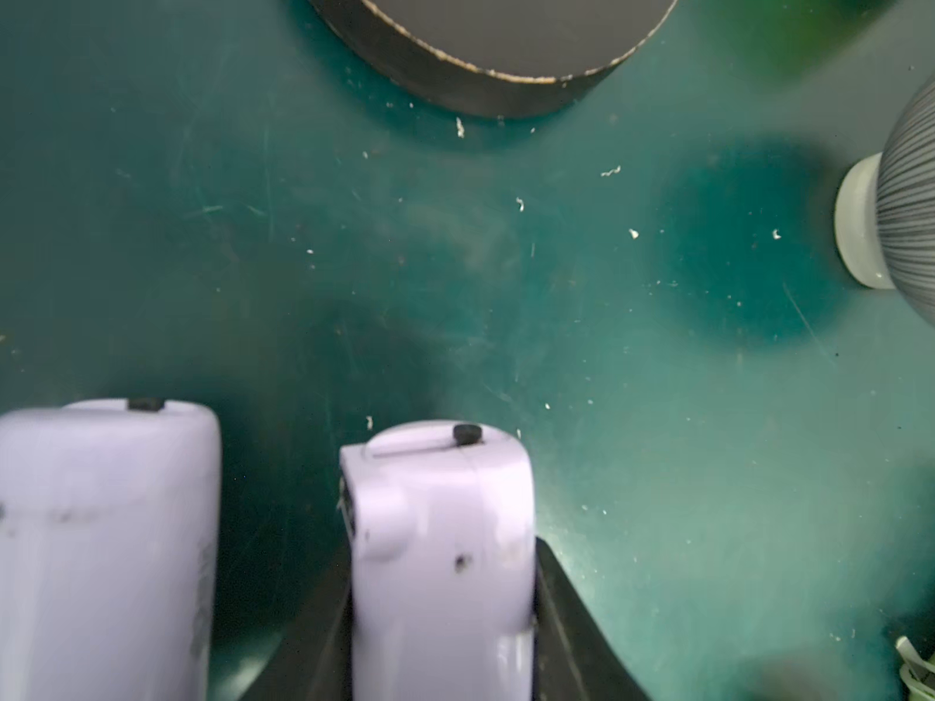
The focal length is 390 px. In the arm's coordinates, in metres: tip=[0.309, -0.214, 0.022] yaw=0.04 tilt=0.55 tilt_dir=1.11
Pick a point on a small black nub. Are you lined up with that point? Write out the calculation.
Small black nub: at (467, 433)
Where the gripper would land: (439, 560)
Gap right in the image: about 0.002 m
Gap up in the image: about 0.032 m
Image right, in the arm's axes = (cos(yaw), sin(yaw)) = (cos(0.04), sin(0.04)) = (0.999, 0.040)
Image up, in the arm's axes = (-sin(yaw), cos(yaw)) = (-0.040, 0.999)
Move = gap right * image right + gap up * image up = 0.002 * (0.999, 0.040) + 0.032 * (-0.040, 0.999) = (0.001, 0.032) m
Target = tip + move = (0.309, -0.214) + (0.001, 0.032) = (0.310, -0.182) m
Length of the move = sqrt(0.001^2 + 0.032^2) = 0.032 m
Lined up (within 0.02 m)? 0.032 >= 0.02, so no
